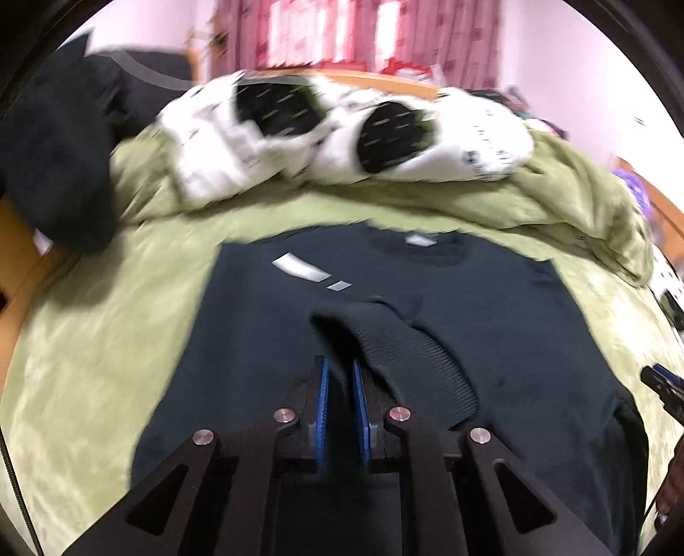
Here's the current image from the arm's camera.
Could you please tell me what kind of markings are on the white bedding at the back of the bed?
Large black patches

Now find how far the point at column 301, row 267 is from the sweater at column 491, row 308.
0.228 meters or so.

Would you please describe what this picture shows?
A dark long-sleeved top is spread out on a bed with a pale green cover, with black gripper jaws in front of it and bunched-up bedding and pink curtains behind.

